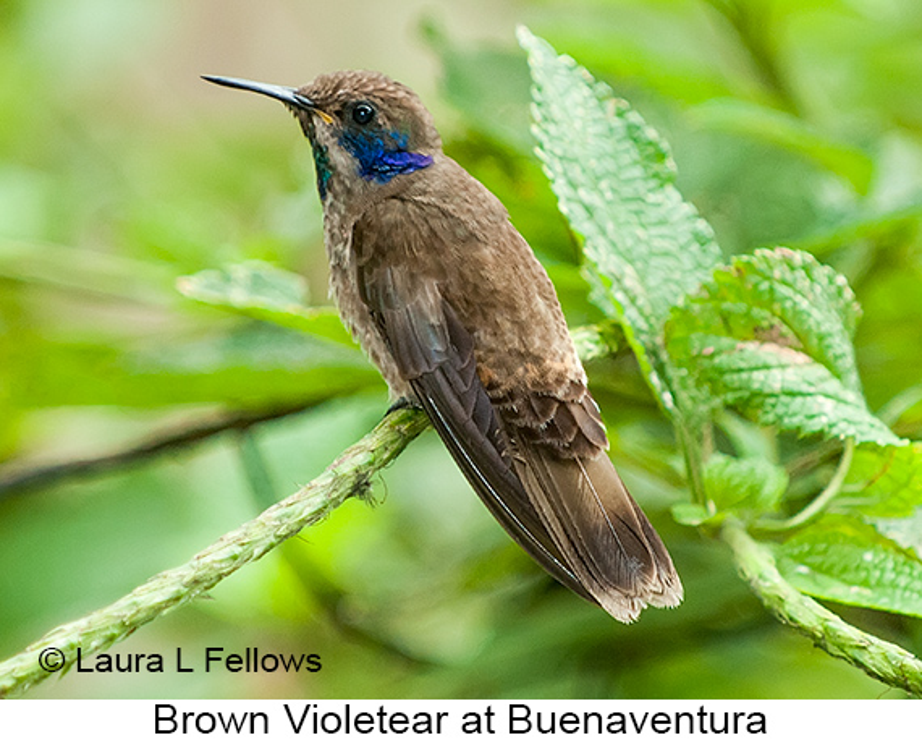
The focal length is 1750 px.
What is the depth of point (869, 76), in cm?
38.2
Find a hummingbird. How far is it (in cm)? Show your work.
Pixel: (471, 334)
Edges: (321, 76), (636, 616)
Size in the image = √((636 - 321)² + (616 - 76)²) = 625 px
Real size ≈ 9.6 cm
Distance = focal length × real size / size in the image = 1750 × 9.6 / 625 = 26.9 cm
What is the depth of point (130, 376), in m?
0.299
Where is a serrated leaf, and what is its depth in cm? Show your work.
Pixel: (620, 203)
Edges: (523, 28), (672, 407)
Size in the image = √((672 - 523)² + (407 - 28)²) = 407 px
Real size ≈ 5.9 cm
Distance = focal length × real size / size in the image = 1750 × 5.9 / 407 = 25.4 cm
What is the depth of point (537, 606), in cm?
32.5
